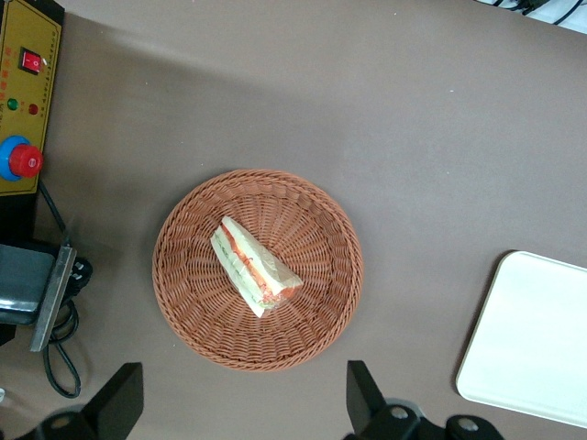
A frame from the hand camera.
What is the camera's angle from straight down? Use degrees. 8 degrees
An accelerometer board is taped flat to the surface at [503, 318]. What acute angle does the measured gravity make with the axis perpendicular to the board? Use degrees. 0 degrees
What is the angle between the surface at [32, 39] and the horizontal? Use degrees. 88 degrees
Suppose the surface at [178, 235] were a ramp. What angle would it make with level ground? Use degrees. 60 degrees
